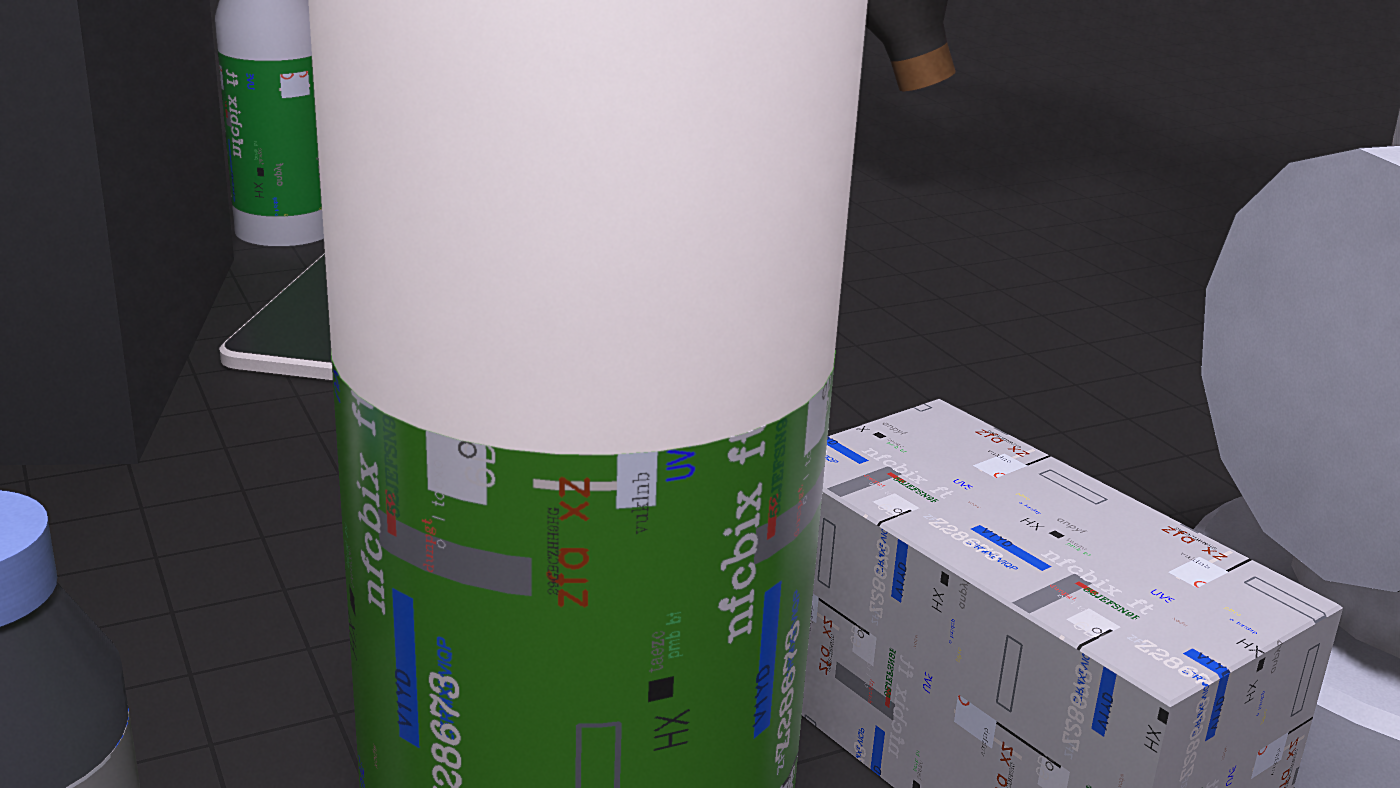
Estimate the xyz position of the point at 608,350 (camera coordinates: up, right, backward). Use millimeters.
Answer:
(6, -13, -222)

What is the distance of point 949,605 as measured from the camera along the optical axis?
1.189 feet

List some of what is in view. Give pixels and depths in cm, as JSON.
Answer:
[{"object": "box", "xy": [1043, 625], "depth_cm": 34.0}]

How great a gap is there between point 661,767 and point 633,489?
56mm

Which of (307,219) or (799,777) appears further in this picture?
(307,219)

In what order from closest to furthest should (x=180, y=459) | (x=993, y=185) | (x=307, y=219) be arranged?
(x=180, y=459)
(x=307, y=219)
(x=993, y=185)

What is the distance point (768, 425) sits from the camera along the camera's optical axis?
0.791 ft

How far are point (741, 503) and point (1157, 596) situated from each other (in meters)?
0.150

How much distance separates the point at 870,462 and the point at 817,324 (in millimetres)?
165

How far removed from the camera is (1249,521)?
462 millimetres

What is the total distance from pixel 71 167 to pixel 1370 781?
1.380 ft

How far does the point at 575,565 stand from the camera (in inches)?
9.34

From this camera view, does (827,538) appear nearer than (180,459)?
Yes

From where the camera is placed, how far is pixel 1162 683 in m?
0.321

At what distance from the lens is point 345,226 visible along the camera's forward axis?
0.232 m

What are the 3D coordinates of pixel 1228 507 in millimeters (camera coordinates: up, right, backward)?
(-35, 164, -470)

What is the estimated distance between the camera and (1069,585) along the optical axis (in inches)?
13.96

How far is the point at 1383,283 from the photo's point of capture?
0.361m
